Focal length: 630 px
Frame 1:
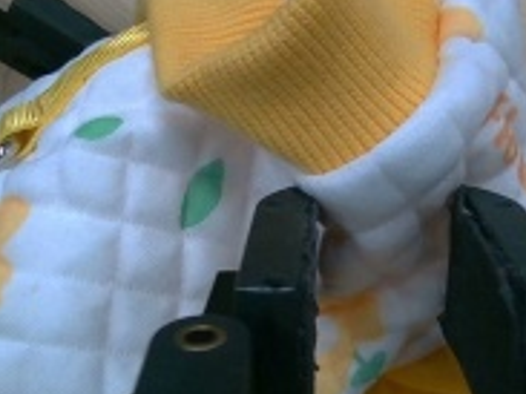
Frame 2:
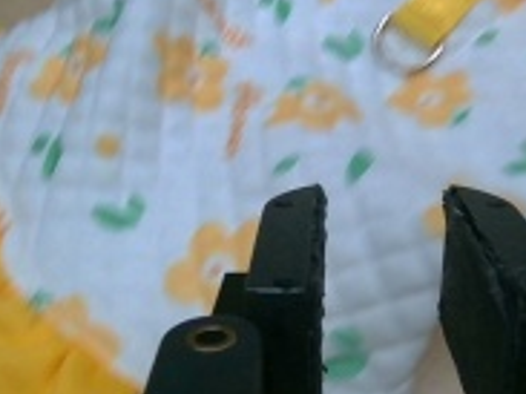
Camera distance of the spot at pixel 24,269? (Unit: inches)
Around 8 inches.
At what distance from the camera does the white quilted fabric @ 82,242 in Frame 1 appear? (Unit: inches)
Around 4 inches.
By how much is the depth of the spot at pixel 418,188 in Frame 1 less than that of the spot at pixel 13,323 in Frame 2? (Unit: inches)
4 inches.
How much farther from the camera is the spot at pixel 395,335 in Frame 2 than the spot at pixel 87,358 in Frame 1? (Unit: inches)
3 inches.
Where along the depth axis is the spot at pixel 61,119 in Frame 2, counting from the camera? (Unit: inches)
Around 9 inches.
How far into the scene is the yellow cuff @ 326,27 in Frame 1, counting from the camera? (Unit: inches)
Around 3 inches.
